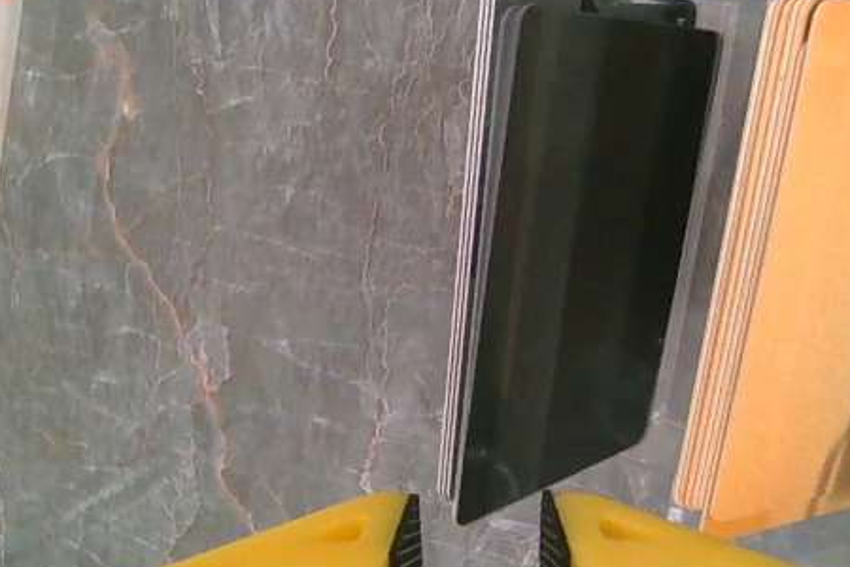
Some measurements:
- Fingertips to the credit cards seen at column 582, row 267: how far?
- From the end effector fingertips to the credit cards seen at column 582, row 267 it is 46 millimeters.
